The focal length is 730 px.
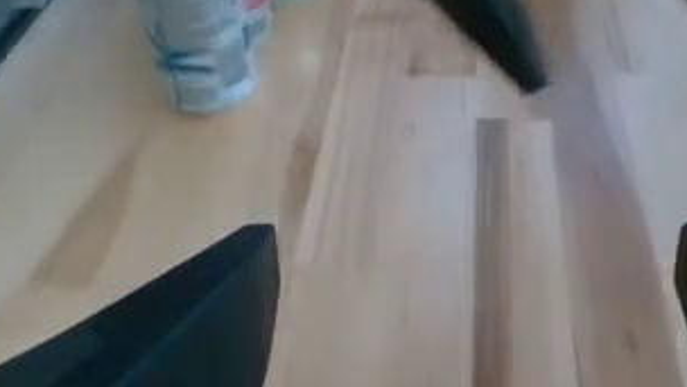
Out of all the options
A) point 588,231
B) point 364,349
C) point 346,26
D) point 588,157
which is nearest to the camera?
point 364,349

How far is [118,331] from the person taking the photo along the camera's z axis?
0.247ft

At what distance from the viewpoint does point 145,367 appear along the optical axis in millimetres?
69

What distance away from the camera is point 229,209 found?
397 mm

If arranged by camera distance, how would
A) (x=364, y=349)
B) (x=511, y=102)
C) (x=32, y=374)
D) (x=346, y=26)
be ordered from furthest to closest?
(x=346, y=26) > (x=511, y=102) > (x=364, y=349) > (x=32, y=374)

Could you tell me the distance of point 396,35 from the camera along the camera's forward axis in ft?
1.628

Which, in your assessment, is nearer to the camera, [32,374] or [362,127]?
[32,374]

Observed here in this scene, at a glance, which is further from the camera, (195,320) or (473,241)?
(473,241)

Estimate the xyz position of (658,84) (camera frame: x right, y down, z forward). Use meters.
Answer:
(0.196, -0.067, 0.437)

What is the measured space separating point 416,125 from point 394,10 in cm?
12.5

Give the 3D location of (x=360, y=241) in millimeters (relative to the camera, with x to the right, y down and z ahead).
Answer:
(10, 23, 373)

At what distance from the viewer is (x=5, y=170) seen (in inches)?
17.00

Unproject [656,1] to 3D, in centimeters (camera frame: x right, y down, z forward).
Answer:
(22.6, -13.8, 50.2)

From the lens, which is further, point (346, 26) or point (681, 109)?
point (346, 26)

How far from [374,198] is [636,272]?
0.137 m

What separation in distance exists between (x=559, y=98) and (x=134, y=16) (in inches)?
12.04

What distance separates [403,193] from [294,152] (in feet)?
0.228

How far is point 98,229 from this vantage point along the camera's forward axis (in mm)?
395

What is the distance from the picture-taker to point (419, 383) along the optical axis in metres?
0.316

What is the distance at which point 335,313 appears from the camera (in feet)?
1.130

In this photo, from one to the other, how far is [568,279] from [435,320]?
6.7 cm

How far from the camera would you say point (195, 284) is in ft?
0.283

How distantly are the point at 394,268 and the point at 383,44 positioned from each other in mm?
188
